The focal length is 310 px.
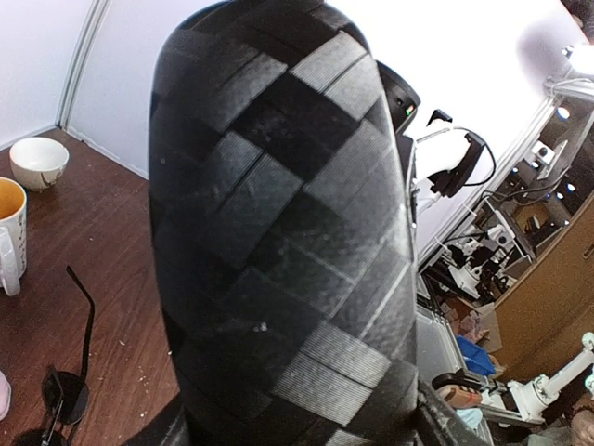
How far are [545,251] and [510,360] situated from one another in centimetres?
105.3

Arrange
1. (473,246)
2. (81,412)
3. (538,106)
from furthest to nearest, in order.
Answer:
(473,246) > (538,106) > (81,412)

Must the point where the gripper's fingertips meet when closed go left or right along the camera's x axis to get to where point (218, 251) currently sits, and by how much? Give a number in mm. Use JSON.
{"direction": "left", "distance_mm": 19}

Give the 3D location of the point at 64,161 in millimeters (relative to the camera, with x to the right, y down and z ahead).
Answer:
(-430, -127, 436)

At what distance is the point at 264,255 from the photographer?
2.44 inches

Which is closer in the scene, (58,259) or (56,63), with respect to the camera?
(58,259)

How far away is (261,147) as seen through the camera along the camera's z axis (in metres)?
0.063

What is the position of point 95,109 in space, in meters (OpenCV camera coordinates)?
(-0.531, -0.312, 0.628)

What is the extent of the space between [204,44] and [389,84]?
0.174 metres

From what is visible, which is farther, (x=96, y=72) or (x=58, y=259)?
(x=96, y=72)

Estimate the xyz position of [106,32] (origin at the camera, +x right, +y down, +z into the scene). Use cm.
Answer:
(-47.4, -47.8, 53.7)

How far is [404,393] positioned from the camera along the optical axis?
6.9 cm

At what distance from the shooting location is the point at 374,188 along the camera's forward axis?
0.220ft

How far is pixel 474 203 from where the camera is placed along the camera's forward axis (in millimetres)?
696

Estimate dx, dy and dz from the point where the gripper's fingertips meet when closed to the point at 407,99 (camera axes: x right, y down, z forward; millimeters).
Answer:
(73, -149, 111)

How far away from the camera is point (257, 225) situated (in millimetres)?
62

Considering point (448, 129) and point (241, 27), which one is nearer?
point (241, 27)

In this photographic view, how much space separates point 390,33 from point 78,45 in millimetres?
717

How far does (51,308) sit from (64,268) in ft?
0.245

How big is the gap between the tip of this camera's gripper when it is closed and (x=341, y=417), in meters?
0.033

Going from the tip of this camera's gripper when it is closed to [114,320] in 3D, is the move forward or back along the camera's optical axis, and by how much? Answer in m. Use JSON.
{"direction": "forward", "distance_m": 0.271}

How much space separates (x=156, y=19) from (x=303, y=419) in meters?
0.774

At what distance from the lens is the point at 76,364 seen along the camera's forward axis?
0.283 metres

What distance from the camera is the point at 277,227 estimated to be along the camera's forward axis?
2.45 inches

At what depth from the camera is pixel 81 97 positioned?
0.610m

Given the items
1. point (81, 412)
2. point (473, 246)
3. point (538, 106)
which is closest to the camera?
point (81, 412)

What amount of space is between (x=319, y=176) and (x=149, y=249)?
51.9 centimetres
